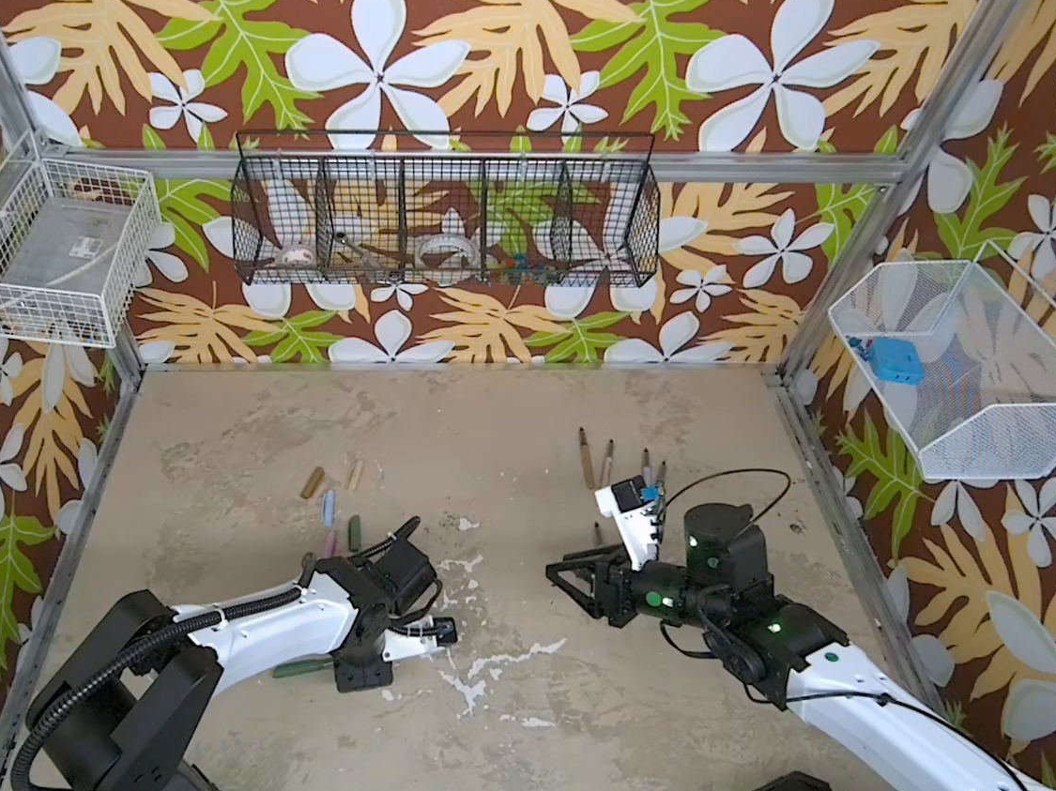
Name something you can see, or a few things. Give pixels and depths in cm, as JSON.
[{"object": "blue object in basket", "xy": [893, 359], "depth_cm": 87.1}, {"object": "white wire basket", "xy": [62, 250], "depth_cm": 87.3}, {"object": "black wire basket", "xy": [446, 209], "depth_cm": 100.8}, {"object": "white mesh basket", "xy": [970, 364], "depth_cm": 84.8}]
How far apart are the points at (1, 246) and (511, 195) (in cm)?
65.6
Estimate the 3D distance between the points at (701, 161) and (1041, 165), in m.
0.362
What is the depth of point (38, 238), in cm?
88.8
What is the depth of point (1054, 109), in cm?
73.7
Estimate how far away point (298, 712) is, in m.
0.861
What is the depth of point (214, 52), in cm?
84.4
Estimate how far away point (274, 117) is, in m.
0.911
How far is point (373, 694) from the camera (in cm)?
87.3
